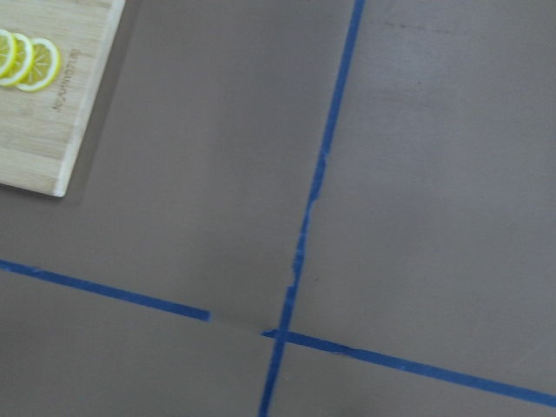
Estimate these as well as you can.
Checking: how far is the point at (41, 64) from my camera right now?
42.3 cm
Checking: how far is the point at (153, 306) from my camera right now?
39.3 cm
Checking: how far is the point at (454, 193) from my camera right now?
37.8 cm
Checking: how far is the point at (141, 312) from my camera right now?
39.4 cm
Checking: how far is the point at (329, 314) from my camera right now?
37.4 cm
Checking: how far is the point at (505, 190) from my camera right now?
37.3 cm
